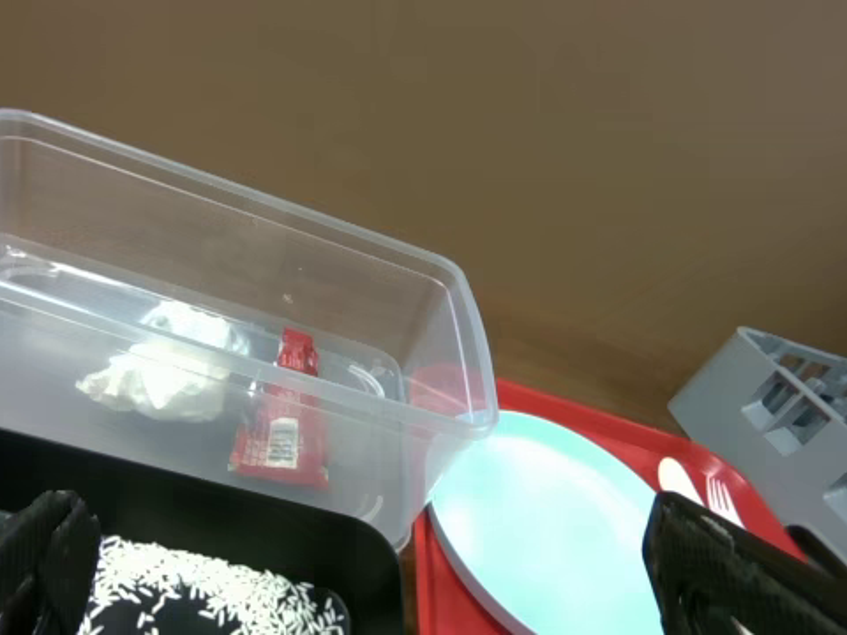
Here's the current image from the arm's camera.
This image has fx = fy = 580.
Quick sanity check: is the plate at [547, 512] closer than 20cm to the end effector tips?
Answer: no
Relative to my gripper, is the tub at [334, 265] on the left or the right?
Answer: left
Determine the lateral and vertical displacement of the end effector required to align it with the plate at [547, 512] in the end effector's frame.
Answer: right by 11.3cm, down by 20.1cm
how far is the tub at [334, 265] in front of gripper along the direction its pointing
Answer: 30.2cm
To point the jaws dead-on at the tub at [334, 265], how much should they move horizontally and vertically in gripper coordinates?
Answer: left by 2.6cm, down by 6.9cm
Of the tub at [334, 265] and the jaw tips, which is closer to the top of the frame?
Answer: the tub at [334, 265]
